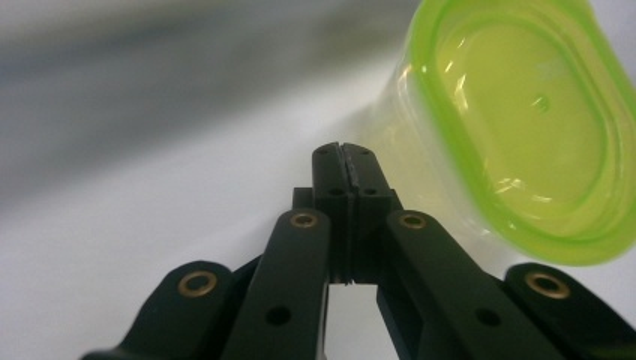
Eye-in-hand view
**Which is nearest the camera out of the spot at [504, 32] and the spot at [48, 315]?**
the spot at [48, 315]

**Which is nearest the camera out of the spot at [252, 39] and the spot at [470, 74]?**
the spot at [252, 39]

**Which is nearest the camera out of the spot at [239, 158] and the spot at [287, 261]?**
the spot at [287, 261]

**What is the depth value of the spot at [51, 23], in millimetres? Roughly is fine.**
109 mm

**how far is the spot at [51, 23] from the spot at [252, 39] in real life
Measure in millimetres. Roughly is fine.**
71 mm

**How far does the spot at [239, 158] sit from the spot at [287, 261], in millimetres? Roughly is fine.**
74 mm

